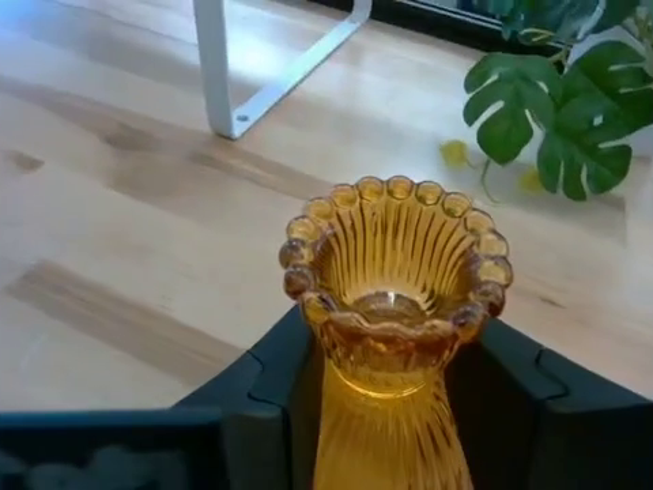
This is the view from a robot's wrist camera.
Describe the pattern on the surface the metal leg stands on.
light and darker wood grain
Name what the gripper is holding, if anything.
an amber ribbed glass holder
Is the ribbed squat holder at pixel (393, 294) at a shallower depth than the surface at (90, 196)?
yes
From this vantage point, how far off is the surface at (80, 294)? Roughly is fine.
~17 centimeters
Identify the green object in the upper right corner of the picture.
It is a plant with split green leaves.
